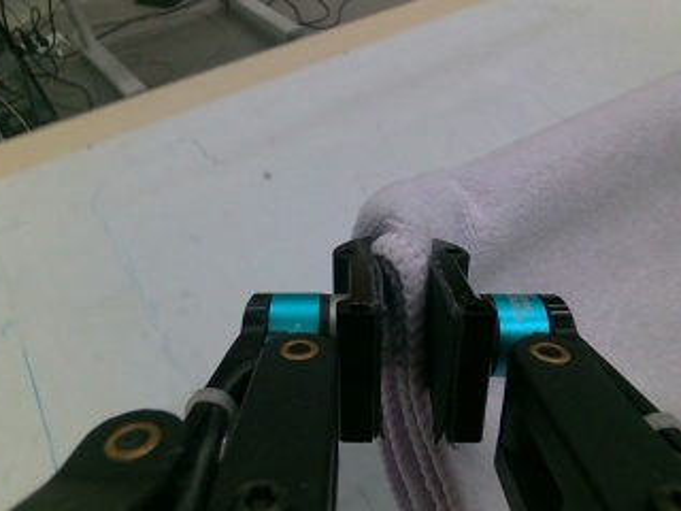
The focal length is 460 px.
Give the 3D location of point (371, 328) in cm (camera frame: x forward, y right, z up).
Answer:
(7.7, 0.5, -1.2)

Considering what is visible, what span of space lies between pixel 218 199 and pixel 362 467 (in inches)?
6.45

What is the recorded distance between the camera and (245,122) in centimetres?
30.9

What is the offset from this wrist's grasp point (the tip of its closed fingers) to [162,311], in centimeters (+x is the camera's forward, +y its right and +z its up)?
(10.5, -9.6, -1.9)

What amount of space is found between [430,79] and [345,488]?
0.279 metres

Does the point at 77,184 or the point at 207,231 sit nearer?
the point at 207,231

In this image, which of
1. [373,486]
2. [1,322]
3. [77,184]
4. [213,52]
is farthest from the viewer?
[213,52]

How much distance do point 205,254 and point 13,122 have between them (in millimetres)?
1423

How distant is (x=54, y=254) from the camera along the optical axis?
0.797 feet

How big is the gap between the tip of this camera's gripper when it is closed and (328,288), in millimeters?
110

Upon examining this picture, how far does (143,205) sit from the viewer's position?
264 millimetres

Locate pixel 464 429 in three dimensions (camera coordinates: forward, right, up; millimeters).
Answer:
(79, 22, -30)

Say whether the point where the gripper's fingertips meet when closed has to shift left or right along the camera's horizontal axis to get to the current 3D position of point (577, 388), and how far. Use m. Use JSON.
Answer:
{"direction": "right", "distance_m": 0.019}

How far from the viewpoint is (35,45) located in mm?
1545

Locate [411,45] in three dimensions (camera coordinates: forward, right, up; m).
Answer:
(0.370, 0.058, 0.169)

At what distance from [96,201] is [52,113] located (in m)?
1.403

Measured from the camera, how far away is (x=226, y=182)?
10.75 inches

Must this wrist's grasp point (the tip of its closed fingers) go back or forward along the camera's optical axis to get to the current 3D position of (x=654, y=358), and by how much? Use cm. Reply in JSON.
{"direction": "forward", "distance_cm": 6.8}

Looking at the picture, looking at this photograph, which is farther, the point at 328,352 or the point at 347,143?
the point at 347,143

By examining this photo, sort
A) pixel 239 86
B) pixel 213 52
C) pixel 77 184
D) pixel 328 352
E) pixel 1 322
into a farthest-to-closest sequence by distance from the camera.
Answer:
pixel 213 52, pixel 239 86, pixel 77 184, pixel 1 322, pixel 328 352

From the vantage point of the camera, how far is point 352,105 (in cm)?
31.7

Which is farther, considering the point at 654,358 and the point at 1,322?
the point at 1,322

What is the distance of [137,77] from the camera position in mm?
1506

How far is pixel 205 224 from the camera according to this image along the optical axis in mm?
252

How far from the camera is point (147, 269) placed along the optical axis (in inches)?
9.23

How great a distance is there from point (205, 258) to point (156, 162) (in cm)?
8.8
